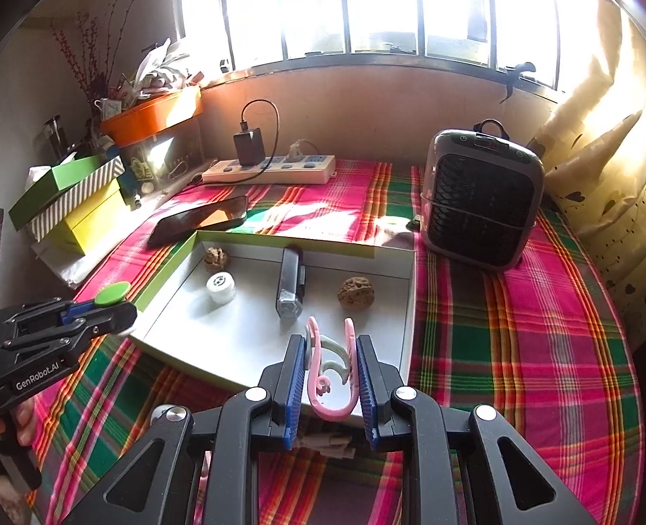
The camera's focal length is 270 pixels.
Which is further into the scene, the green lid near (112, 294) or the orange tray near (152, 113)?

The orange tray

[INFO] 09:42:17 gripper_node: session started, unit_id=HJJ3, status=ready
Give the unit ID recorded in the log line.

HJJ3

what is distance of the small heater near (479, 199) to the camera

20.3 centimeters

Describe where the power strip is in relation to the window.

The power strip is on the table, below the window.

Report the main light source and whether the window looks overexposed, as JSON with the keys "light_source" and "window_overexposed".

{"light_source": "daylight from the window", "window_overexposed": true}

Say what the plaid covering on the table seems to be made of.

Woven fabric

